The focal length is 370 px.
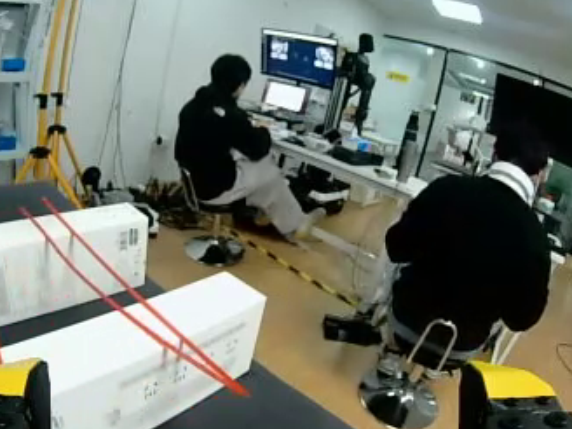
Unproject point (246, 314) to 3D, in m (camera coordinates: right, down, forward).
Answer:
(-0.038, 0.098, 0.351)

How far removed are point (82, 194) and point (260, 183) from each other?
4.060ft

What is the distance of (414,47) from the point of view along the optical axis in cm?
539.7

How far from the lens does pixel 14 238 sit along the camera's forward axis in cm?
33.6

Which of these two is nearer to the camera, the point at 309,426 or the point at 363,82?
the point at 309,426

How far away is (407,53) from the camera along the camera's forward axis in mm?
5468

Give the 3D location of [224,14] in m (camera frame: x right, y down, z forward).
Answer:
(-0.537, -1.825, 2.977)

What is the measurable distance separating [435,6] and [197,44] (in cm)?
318.3

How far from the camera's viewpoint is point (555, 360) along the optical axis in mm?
1811

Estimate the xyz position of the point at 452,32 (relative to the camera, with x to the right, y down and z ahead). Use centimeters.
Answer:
(267.4, -282.2, 485.3)

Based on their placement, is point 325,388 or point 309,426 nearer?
point 309,426

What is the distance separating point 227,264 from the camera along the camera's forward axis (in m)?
2.18

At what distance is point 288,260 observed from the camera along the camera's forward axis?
2398 millimetres

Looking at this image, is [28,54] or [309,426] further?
[28,54]

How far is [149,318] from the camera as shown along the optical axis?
0.29 metres

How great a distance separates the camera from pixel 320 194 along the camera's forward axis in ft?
10.44

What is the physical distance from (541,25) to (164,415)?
4.62 meters

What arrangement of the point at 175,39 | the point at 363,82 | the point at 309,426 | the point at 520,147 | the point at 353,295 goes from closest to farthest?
the point at 309,426
the point at 520,147
the point at 353,295
the point at 175,39
the point at 363,82

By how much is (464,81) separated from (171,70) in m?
4.67

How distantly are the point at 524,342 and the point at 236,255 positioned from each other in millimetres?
2009

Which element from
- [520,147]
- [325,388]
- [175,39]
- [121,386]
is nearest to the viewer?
[121,386]

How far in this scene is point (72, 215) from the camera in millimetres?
425

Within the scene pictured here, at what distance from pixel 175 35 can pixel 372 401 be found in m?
2.88
